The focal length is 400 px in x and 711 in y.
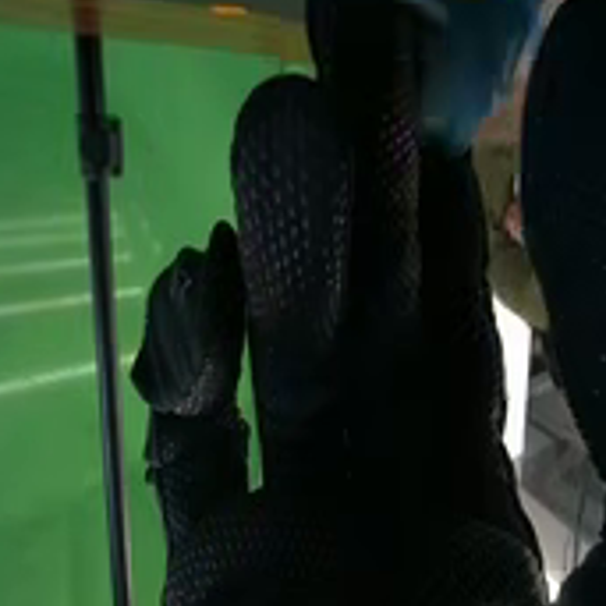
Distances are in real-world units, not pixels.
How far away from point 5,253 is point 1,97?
0.209 meters

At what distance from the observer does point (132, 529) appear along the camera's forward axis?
4.187ft

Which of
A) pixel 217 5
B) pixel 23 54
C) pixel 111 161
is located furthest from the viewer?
pixel 23 54

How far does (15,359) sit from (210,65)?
664 mm

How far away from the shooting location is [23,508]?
3.707ft

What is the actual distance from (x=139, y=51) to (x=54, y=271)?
0.391 m

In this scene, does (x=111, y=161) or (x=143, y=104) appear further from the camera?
(x=143, y=104)

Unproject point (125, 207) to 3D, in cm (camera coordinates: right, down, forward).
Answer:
(-48.1, -14.8, 113.7)

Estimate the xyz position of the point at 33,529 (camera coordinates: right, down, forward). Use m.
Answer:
(-0.720, 0.342, 1.151)

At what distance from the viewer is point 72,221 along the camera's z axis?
3.606 feet

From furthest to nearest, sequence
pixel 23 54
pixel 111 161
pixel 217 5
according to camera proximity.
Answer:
pixel 23 54 → pixel 111 161 → pixel 217 5

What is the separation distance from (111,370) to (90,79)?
0.151m

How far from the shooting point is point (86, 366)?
115.8cm

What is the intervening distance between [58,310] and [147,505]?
0.419 meters

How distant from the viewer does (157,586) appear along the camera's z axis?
1.330 m

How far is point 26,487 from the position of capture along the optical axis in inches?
44.42

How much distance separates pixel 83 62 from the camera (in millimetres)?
361

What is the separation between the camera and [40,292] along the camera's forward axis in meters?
1.084

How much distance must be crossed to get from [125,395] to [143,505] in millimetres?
209

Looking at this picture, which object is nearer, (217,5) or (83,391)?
(217,5)

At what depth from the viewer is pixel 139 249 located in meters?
1.168

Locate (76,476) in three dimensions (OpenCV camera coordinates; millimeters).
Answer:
(-630, 272, 1185)

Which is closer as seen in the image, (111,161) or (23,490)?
(111,161)
